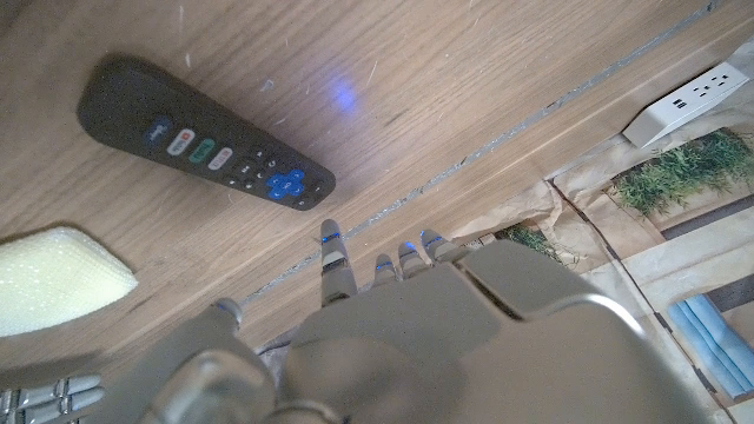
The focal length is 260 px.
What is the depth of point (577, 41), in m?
0.23
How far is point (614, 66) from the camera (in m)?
0.29
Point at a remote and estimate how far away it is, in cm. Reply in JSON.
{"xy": [145, 113], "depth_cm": 11.4}
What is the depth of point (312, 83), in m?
0.15
